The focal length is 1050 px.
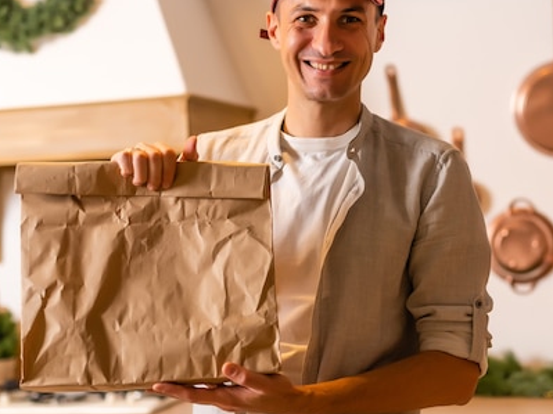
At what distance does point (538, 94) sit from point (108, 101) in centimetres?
112

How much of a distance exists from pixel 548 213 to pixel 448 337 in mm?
1458

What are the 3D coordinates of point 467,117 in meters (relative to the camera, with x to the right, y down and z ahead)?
(0.52, -0.24, 2.80)

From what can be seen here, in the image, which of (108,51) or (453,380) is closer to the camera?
(453,380)

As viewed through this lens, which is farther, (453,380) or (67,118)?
(67,118)

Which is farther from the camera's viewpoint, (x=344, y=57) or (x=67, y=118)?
(x=67, y=118)

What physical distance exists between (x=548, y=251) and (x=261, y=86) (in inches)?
36.2

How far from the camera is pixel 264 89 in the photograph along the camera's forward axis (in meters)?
2.97

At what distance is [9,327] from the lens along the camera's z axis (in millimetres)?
3062

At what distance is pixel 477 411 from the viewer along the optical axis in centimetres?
244

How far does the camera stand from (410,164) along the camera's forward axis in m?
1.45

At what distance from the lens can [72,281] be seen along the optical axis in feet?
4.19

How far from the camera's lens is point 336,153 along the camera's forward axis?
145cm

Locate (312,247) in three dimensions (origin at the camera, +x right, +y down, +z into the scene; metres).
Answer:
(0.05, 0.05, 1.41)

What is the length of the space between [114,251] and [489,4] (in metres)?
1.78

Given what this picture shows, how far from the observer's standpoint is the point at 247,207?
1.29m

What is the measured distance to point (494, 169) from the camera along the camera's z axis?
9.12 ft

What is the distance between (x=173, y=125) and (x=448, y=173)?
1263 mm

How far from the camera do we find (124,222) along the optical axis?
1285 millimetres

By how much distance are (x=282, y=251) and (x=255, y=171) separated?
17 cm

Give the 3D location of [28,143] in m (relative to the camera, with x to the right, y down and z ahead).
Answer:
(-0.64, -0.16, 2.71)
